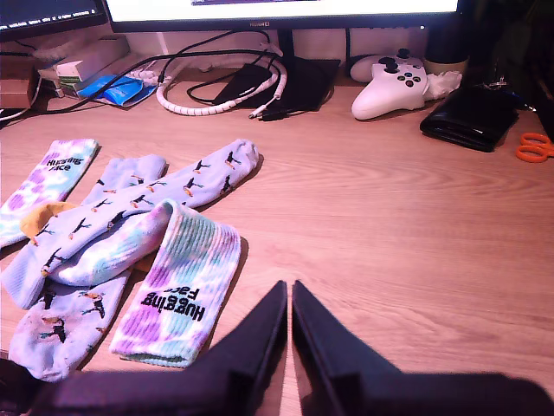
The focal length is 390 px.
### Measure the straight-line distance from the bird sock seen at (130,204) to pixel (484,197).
Best guess: 35.1 cm.

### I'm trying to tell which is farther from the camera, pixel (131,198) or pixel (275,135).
Pixel (275,135) is the farther one.

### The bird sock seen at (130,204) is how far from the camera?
It's 38.7 cm away.

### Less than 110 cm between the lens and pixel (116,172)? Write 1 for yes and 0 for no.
1

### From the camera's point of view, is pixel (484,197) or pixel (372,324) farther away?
Probably pixel (484,197).

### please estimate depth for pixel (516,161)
It's about 42.6 cm away.

